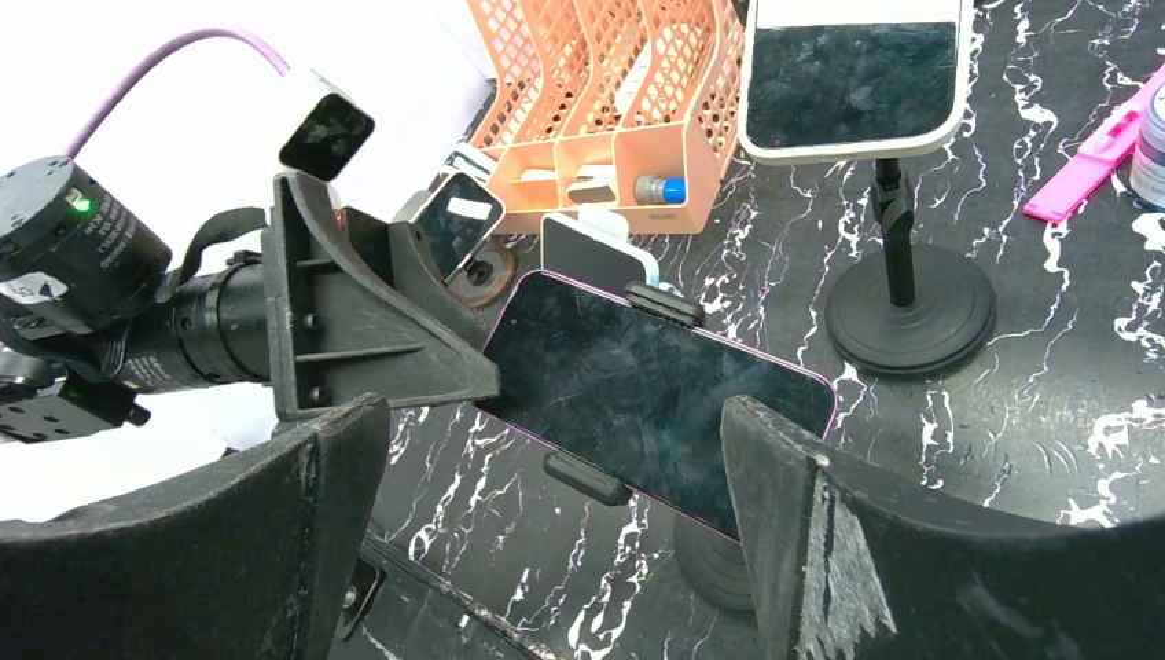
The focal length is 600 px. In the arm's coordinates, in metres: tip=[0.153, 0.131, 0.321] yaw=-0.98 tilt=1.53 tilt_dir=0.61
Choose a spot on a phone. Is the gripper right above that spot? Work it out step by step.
Phone: pixel (620, 381)
Going straight down, the gripper lands at: (709, 529)
Gap right in the picture ≈ -0.021 m
Gap up in the picture ≈ 0.059 m
Picture right, in the arm's axes = (cos(yaw), sin(yaw)) = (cos(-0.98), sin(-0.98)) = (0.557, -0.830)
Picture up, in the arm's axes = (-sin(yaw), cos(yaw)) = (0.830, 0.557)
Move = gap right × picture right + gap up × picture up = -0.021 × (0.557, -0.830) + 0.059 × (0.830, 0.557) = (0.037, 0.050) m
Goal = tip + move = (0.153, 0.131) + (0.037, 0.050) = (0.190, 0.181) m
Distance to move = √(0.037² + 0.050²) = 0.062 m
Lined up (within 0.02 m)? 0.062 ≥ 0.02, so no
